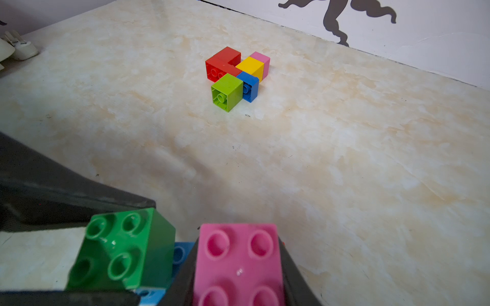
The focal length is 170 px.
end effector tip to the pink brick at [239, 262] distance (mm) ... 34
